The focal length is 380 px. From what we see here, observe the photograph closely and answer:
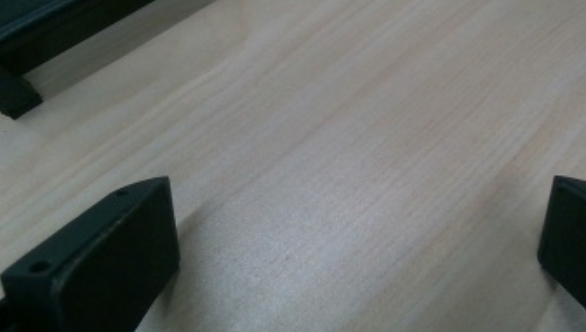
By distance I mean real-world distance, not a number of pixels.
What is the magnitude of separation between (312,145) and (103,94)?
83mm

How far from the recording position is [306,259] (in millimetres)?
114

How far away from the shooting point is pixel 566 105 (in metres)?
0.131

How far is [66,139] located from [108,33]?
5.2 centimetres

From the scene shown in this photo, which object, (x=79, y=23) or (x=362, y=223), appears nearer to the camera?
(x=362, y=223)

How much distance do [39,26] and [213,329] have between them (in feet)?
0.382

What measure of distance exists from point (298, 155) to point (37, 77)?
109mm

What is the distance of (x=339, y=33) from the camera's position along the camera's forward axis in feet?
0.510

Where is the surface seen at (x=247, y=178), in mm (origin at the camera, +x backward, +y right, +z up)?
(-128, -15, -4)

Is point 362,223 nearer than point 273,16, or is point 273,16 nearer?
point 362,223

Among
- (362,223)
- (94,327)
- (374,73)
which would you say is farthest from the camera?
(374,73)

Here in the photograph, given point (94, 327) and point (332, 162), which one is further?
point (332, 162)

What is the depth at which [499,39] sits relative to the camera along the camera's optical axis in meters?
0.148

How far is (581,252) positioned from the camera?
7.5 cm

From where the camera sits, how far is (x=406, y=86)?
14.1 cm

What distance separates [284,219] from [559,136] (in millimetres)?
100

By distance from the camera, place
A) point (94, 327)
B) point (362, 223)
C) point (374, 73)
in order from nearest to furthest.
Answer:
point (94, 327)
point (362, 223)
point (374, 73)

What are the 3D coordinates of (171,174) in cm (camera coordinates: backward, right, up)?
(-13.1, -4.1, -0.3)

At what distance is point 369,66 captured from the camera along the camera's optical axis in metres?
0.146

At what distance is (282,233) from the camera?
11.8 centimetres

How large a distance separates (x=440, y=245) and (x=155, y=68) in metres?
0.124

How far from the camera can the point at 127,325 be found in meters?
0.076

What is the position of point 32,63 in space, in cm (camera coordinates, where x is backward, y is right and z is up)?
(-15.4, -10.1, 4.0)
